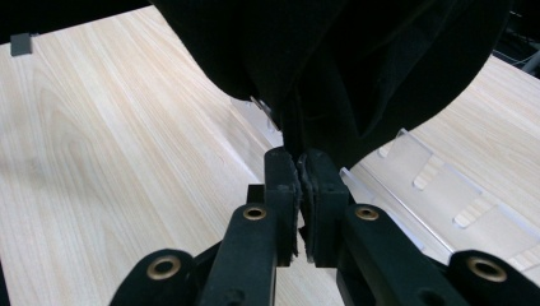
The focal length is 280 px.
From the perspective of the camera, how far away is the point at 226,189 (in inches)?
9.78

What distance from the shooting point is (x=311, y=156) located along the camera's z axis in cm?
9.9

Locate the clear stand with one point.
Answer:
(446, 191)

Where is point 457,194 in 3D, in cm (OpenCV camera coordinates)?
(13.5, 3.0, 19.7)

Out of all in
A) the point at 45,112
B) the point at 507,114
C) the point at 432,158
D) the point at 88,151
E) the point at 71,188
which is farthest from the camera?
the point at 507,114

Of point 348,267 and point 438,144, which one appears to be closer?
point 348,267

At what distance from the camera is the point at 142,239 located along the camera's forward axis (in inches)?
8.58

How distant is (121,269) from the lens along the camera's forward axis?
0.670 feet

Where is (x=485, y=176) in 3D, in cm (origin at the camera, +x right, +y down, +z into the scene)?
(21.7, 2.4, 27.6)

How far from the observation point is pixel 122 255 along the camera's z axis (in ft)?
0.689

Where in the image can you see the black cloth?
(331, 64)

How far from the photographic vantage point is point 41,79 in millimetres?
314

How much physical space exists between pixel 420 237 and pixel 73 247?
0.277 meters

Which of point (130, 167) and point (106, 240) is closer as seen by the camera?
point (106, 240)

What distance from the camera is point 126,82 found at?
32.1 cm

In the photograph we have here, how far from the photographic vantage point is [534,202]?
262mm

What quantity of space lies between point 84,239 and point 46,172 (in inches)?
3.17

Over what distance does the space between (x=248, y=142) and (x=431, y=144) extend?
195 millimetres

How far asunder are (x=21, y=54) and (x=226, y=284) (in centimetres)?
43.6
